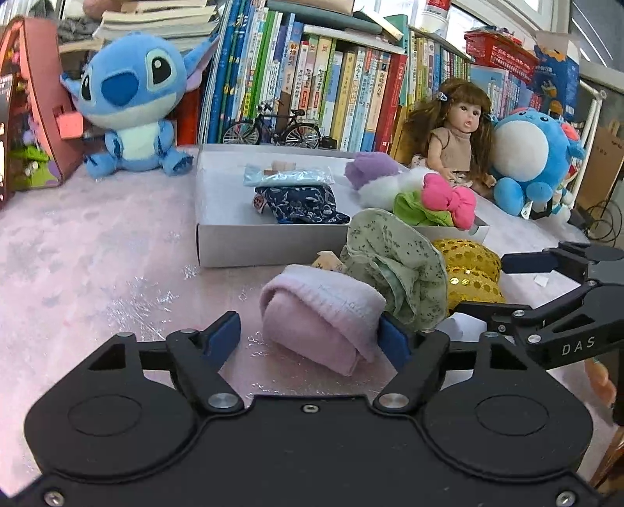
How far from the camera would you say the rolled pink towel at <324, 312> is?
12.4 centimetres
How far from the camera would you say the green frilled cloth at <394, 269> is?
16.2 centimetres
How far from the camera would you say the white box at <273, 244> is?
19.9 centimetres
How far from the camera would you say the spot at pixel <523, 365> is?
6.5 centimetres
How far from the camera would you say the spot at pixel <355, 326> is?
12.2 centimetres
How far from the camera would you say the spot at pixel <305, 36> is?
41.9 centimetres
